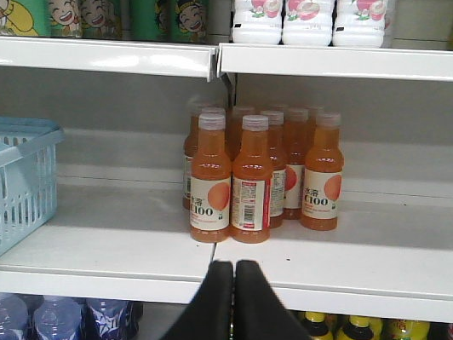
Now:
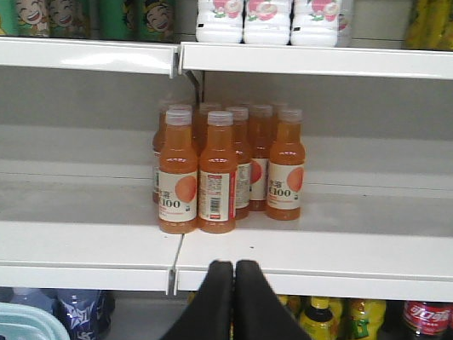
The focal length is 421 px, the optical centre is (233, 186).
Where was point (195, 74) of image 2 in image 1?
[229, 77]
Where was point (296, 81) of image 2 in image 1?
[334, 83]
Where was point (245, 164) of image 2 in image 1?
[280, 171]
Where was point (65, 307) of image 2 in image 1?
[94, 313]
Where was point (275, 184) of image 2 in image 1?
[311, 192]
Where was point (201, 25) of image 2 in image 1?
[238, 25]
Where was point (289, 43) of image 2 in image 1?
[331, 43]
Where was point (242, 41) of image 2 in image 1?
[280, 42]
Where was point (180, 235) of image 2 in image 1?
[213, 244]
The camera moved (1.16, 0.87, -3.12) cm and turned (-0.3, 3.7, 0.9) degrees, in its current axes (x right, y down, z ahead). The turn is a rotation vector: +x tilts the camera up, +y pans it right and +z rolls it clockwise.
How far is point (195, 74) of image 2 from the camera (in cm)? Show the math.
In image 1: (229, 77)
Lens distortion: small
Without the rotation = (229, 77) rotated by (0.3, -3.7, -0.9) degrees = (200, 75)
Parallax in x = 200 - 195 = 5 px, too small to triangulate
Estimated depth: about 84.4 cm
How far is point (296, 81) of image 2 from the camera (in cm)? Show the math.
In image 1: (334, 83)
Lens distortion: small
Without the rotation = (334, 83) rotated by (0.3, -3.7, -0.9) degrees = (304, 81)
Parallax in x = 304 - 296 = 8 px, too small to triangulate
Estimated depth: about 84.8 cm
